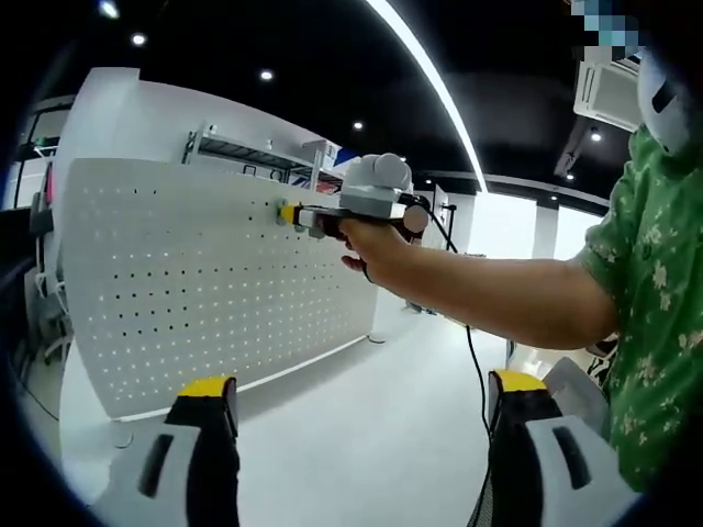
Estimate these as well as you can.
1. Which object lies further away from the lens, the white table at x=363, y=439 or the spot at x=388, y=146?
The spot at x=388, y=146
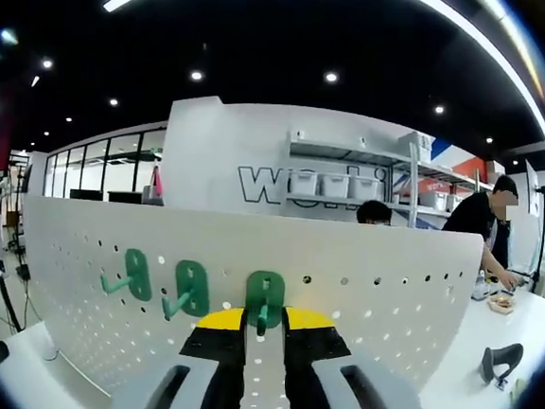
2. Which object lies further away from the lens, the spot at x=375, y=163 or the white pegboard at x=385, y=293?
The spot at x=375, y=163
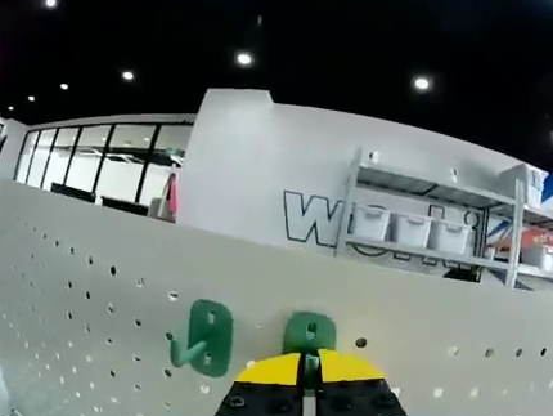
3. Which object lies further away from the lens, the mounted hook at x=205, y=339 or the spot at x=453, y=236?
The spot at x=453, y=236
